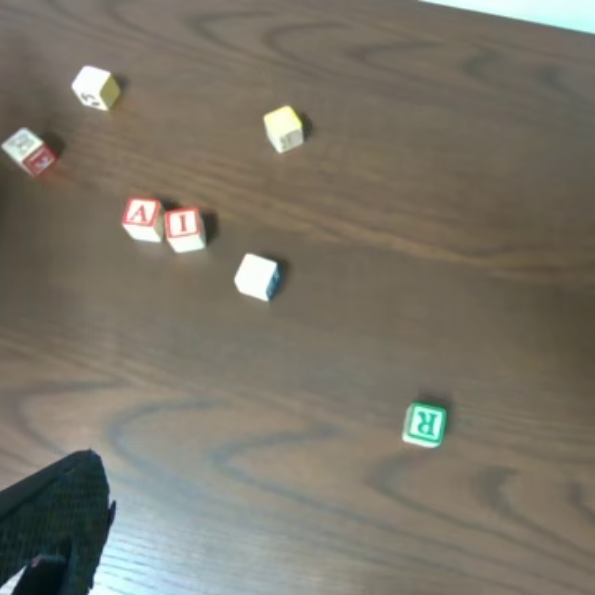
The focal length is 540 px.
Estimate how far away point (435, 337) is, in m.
0.507
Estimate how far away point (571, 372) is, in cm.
50.0
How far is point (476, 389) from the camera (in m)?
0.491
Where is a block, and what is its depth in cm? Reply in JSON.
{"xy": [95, 85], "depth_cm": 56.1}
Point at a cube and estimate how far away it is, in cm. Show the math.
Pixel: (283, 123)
Endpoints: (275, 110), (293, 147)
Size in pixels = sqrt((293 - 275)^2 + (147 - 110)^2) = 41 px
Actual size: about 4.1 cm
Depth = focal length * actual size / size in pixels = 540 * 4.1 / 41 = 54.0 cm
